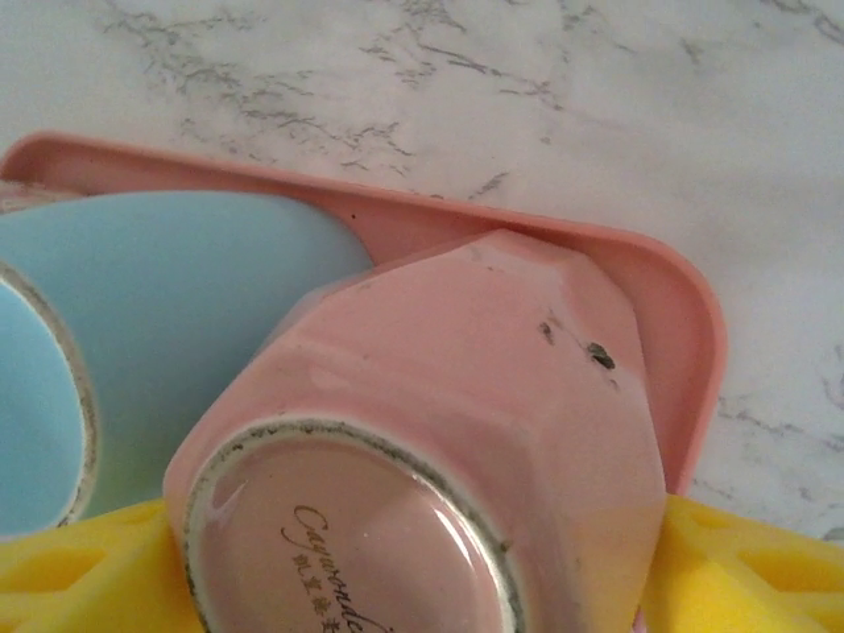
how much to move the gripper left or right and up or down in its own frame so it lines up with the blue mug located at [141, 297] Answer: Aligning the claw with the blue mug located at [141, 297] in the tool frame takes 51 mm left and 37 mm up.
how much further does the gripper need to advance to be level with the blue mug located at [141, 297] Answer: Ignoring sideways offset, the blue mug located at [141, 297] is ahead of the fingertips along the approach axis by 16 mm.
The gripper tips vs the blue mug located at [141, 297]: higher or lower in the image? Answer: In the image, the gripper tips appear lower than the blue mug located at [141, 297].
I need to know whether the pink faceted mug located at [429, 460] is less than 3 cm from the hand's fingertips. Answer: No
